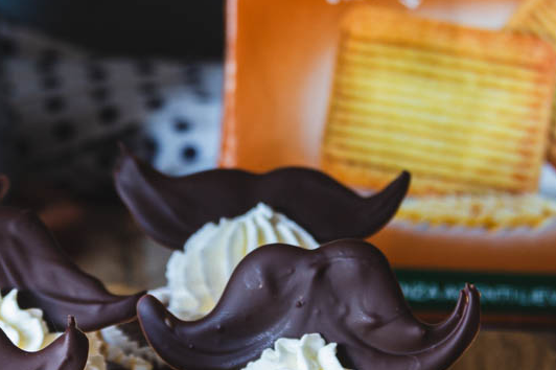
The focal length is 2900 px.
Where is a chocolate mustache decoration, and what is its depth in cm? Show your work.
Position in the image: (323, 306)
Edges: (139, 314), (478, 322)
Apparent size = sqrt((478 - 139)^2 + (322 - 314)^2) = 339 px
Real size: about 7.2 cm
Distance from the camera = focal length * real size / apparent size = 2900 * 7.2 / 339 = 61.6 cm
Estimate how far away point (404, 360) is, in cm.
59.5
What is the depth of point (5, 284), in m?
0.641
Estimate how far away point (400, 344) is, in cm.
60.1
